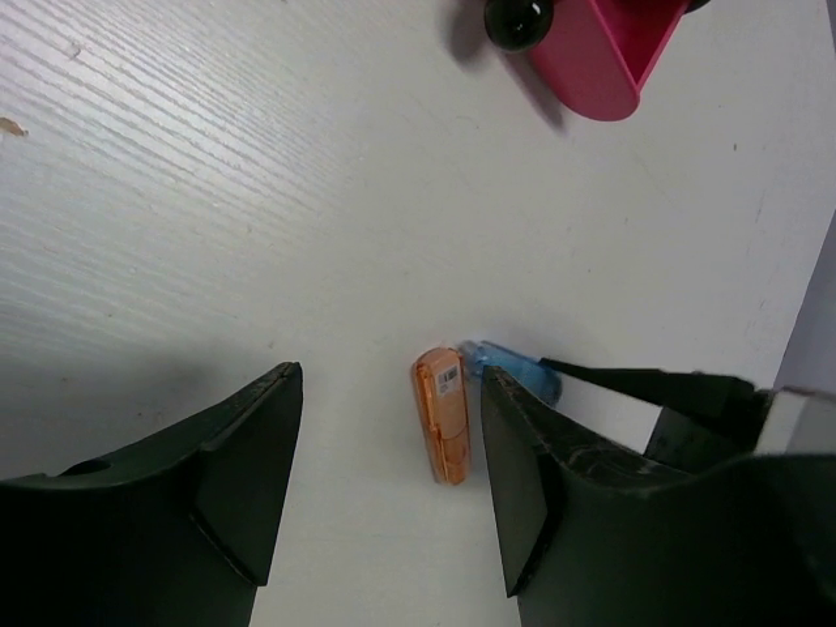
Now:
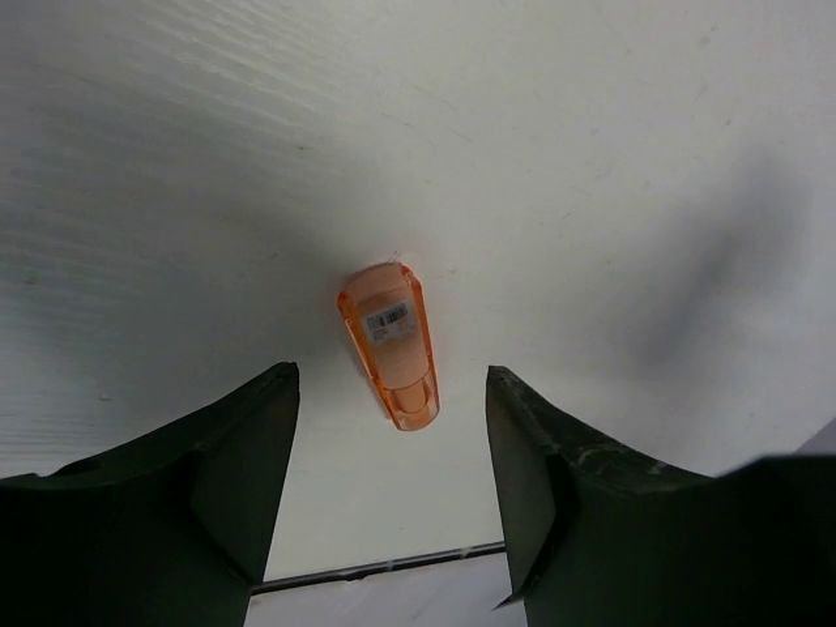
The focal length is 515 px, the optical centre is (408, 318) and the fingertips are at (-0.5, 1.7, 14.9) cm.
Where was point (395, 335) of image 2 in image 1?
[451, 389]
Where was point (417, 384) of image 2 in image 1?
[460, 437]
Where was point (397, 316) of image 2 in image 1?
[453, 375]
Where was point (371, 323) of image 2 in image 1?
[440, 379]
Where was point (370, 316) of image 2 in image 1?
[440, 374]
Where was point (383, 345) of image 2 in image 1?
[444, 397]
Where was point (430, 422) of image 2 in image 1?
[464, 477]
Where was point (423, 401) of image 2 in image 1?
[462, 456]
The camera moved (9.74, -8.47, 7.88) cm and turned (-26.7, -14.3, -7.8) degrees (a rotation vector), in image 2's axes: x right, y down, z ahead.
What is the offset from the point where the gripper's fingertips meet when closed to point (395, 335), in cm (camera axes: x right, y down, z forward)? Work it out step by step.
Same point in image 1: (451, 389)
Lens distortion: small
Corrected for the turn = (451, 389) rotated by (26.7, 14.3, 7.8) degrees = (600, 154)
Disparity in x = 600 − 395 = 205 px
Pixels from centre = 600 − 408 = 192 px
Depth = (focal length × move right − pixels from centre × move ahead) ÷ disparity = (515 × 9.74 − 192 × 7.88) ÷ 205 = (5016.1 − 1512.96) ÷ 205 = 3503.14 ÷ 205 = 17.1 cm
Right of the camera = (x − centre x) × depth ÷ focal length = (395 − 408) × 17.1 ÷ 515 = -0.4 cm
Down from the camera = (y − centre y) × depth ÷ focal length = (335 − 318) × 17.1 ÷ 515 = 0.6 cm
From the fingertips = (right, down, depth) − fingertips = (-0.4, 0.6, 17.1) − (-0.5, 1.7, 14.9) = (0.1, -1.1, 2.2) cm
Between the fingers? no
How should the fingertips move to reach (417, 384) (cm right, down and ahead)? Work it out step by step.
Same point in image 1: (460, 437)
Lens distortion: small
Corrected for the turn = (460, 437) rotated by (26.7, 14.3, 7.8) degrees = (597, 208)
Disparity in x = 597 − 417 = 180 px
Pixels from centre = 597 − 408 = 189 px
Depth = (focal length × move right − pixels from centre × move ahead) ÷ disparity = (515 × 9.74 − 189 × 7.88) ÷ 180 = (5016.1 − 1489.32) ÷ 180 = 3526.78 ÷ 180 = 19.6 cm
Right of the camera = (x − centre x) × depth ÷ focal length = (417 − 408) × 19.6 ÷ 515 = 0.3 cm
Down from the camera = (y − centre y) × depth ÷ focal length = (384 − 318) × 19.6 ÷ 515 = 2.5 cm
From the fingertips = (right, down, depth) − fingertips = (0.3, 2.5, 19.6) − (-0.5, 1.7, 14.9) = (0.8, 0.8, 4.7) cm
Between the fingers? no
